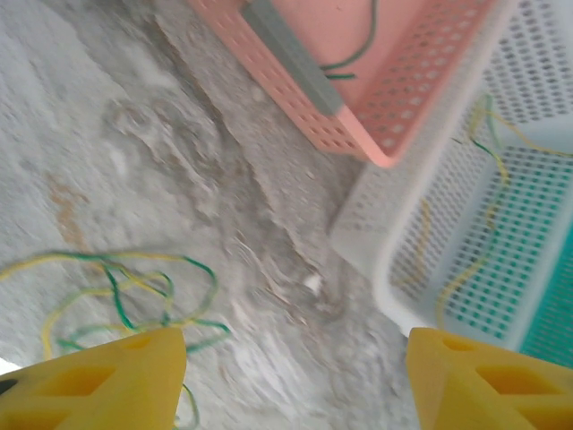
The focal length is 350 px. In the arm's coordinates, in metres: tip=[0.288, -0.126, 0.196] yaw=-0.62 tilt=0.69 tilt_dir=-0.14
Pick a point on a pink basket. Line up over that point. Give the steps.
Pink basket: pixel (424, 36)
Spot straight below the gripper: (137, 235)
Error right in the picture ≈ 0.252 m
Error up in the picture ≈ 0.165 m
Picture right, in the arm's axes = (cos(yaw), sin(yaw)) = (cos(-0.62), sin(-0.62)) = (0.814, -0.581)
Picture up, in the arm's axes = (-sin(yaw), cos(yaw)) = (0.581, 0.814)
Move = error right * picture right + error up * picture up = 0.252 * (0.814, -0.581) + 0.165 * (0.581, 0.814) = (0.301, -0.012) m
Goal = tip + move = (0.288, -0.126) + (0.301, -0.012) = (0.589, -0.138) m
Length of the move = sqrt(0.301^2 + (-0.012)^2) = 0.301 m
Lined up already (within 0.02 m)? 0.301 >= 0.02, so no
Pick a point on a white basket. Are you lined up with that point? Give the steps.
White basket: pixel (377, 232)
Spot straight below the gripper: (137, 235)
Error right in the picture ≈ 0.140 m
Error up in the picture ≈ -0.001 m
Picture right, in the arm's axes = (cos(yaw), sin(yaw)) = (cos(-0.62), sin(-0.62)) = (0.814, -0.581)
Picture up, in the arm's axes = (-sin(yaw), cos(yaw)) = (0.581, 0.814)
Move = error right * picture right + error up * picture up = 0.140 * (0.814, -0.581) + (-0.001) * (0.581, 0.814) = (0.113, -0.082) m
Goal = tip + move = (0.288, -0.126) + (0.113, -0.082) = (0.401, -0.208) m
Length of the move = sqrt(0.113^2 + (-0.082)^2) = 0.140 m
Lined up (within 0.02 m)? 0.140 >= 0.02, so no
